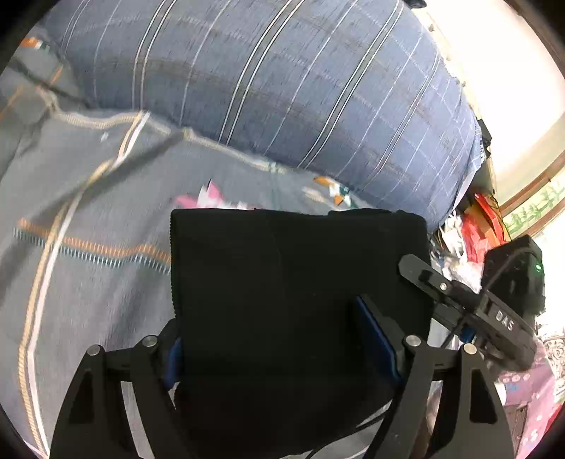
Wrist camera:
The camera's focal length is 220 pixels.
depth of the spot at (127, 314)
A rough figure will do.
5 in
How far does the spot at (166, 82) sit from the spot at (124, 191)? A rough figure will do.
7 in
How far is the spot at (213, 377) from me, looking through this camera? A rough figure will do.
3 in
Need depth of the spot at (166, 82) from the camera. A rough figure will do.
8 in
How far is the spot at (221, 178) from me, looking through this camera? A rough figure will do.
10 in
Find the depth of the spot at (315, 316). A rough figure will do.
4 in
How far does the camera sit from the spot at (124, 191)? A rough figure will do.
7 in
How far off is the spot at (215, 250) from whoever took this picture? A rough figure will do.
4 in
